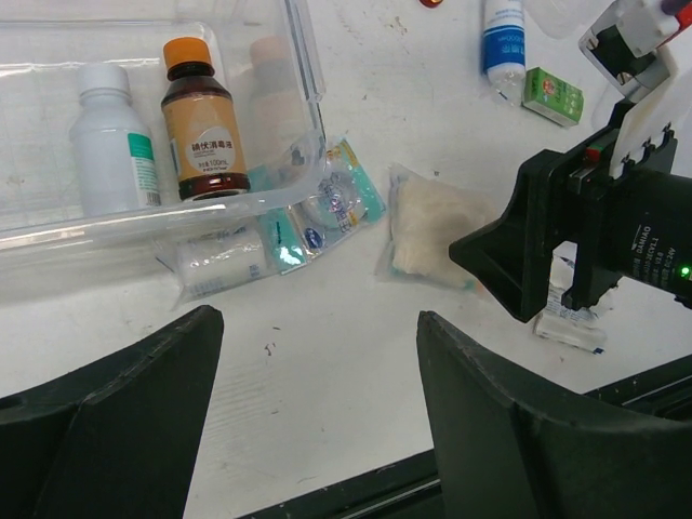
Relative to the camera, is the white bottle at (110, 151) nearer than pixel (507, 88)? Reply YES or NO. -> YES
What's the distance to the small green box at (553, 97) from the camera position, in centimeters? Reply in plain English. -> The photo places the small green box at (553, 97) at a depth of 43.0cm.
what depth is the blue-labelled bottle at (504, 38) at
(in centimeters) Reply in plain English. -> The blue-labelled bottle at (504, 38) is at a depth of 40.5cm.
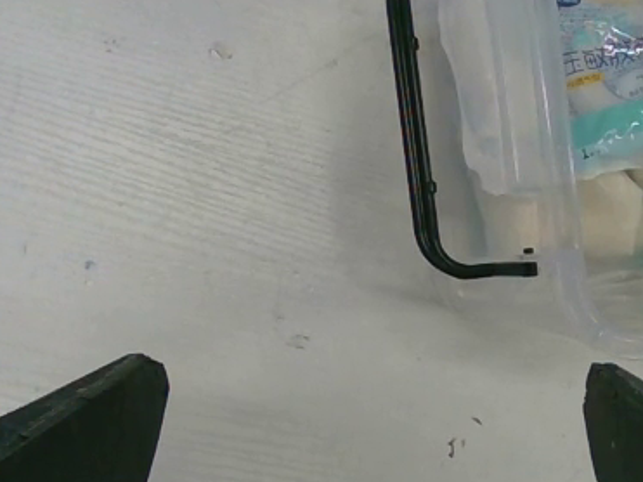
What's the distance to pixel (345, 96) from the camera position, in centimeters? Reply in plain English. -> The photo places pixel (345, 96) at a depth of 31.8cm.
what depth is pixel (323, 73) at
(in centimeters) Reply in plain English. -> Pixel (323, 73) is at a depth of 31.6cm.
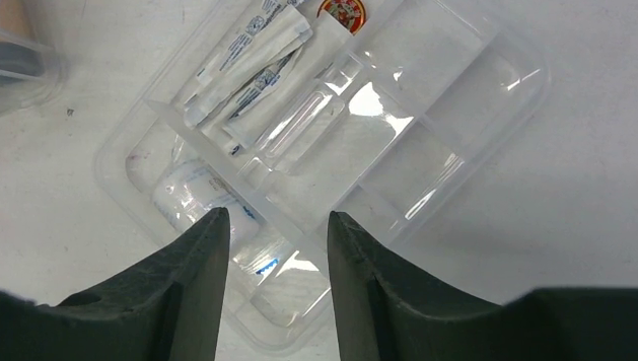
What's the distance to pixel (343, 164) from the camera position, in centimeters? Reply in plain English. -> The photo places pixel (343, 164) at a depth of 24.5cm.
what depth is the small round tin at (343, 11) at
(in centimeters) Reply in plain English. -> The small round tin at (343, 11) is at a depth of 23.0cm.
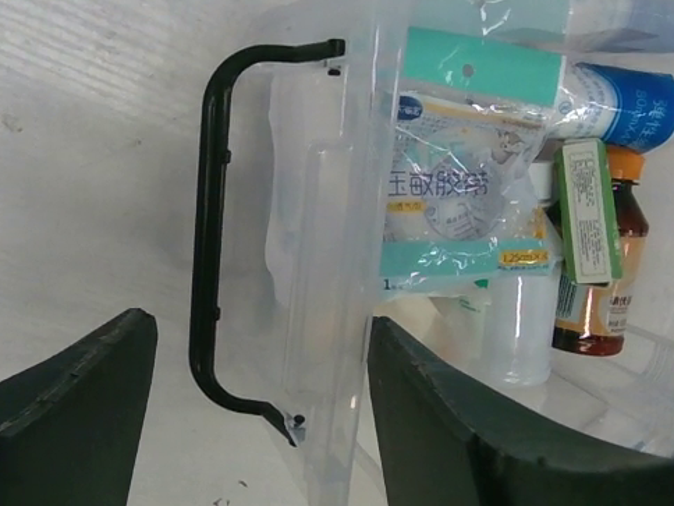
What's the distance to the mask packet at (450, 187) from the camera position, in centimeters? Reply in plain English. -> The photo places the mask packet at (450, 187) at a depth of 21.6cm.
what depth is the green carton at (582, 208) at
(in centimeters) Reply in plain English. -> The green carton at (582, 208) is at a depth of 25.3cm.
